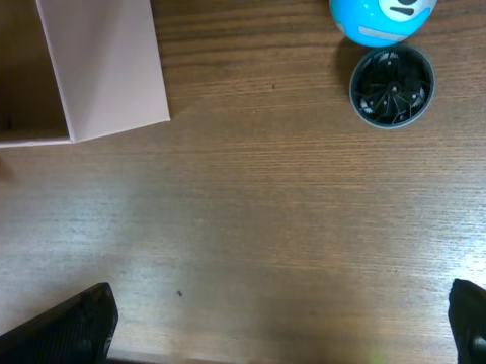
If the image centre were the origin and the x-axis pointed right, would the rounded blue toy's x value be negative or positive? positive
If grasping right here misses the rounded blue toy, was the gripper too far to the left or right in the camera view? left
